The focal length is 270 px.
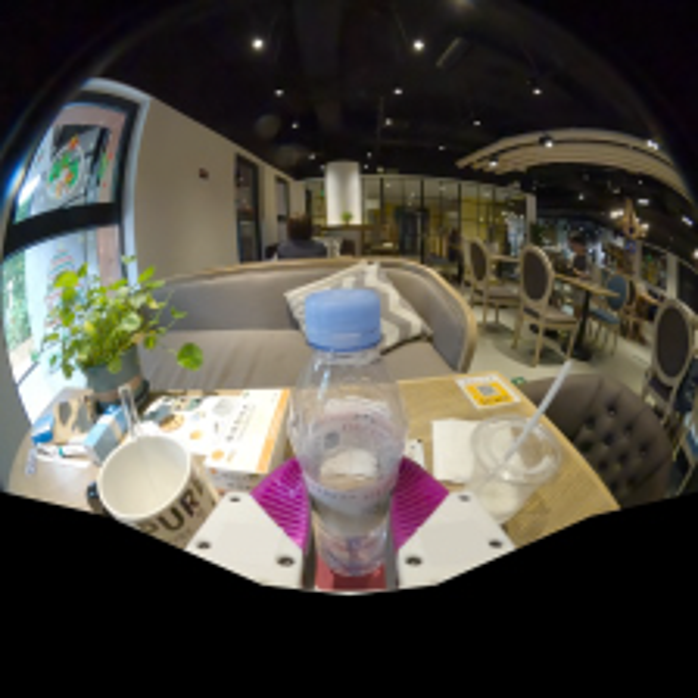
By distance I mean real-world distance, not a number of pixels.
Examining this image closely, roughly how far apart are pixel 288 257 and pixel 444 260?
192.94 inches

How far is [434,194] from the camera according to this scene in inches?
208.32

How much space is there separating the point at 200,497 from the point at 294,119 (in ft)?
14.832

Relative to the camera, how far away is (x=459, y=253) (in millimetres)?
5598

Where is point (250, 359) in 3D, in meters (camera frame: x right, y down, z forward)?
(-0.406, 0.050, 1.057)

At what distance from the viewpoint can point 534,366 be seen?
1.941m

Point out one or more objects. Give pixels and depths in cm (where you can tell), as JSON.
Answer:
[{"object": "green potted plant", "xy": [113, 322]}, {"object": "yellow card", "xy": [490, 394], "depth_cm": 44.1}, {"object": "white mug", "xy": [144, 478], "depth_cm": 14.3}, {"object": "white napkin", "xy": [459, 447], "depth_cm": 32.8}, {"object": "printed card", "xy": [219, 428]}, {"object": "grey bench", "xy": [235, 313], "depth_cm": 134.8}]

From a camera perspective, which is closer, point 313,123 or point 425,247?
point 313,123

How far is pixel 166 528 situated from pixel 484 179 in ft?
22.007

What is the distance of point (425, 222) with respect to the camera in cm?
555.9

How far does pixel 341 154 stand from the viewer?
4.271 meters

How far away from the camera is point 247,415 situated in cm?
32.4

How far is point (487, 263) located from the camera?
2325 mm

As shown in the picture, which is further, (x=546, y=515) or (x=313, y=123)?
(x=313, y=123)

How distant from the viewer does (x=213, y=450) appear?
0.861ft

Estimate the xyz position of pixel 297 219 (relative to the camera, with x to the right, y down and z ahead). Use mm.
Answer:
(-389, -935, 1815)

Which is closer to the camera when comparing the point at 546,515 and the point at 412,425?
the point at 546,515

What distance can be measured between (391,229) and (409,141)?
2174 mm
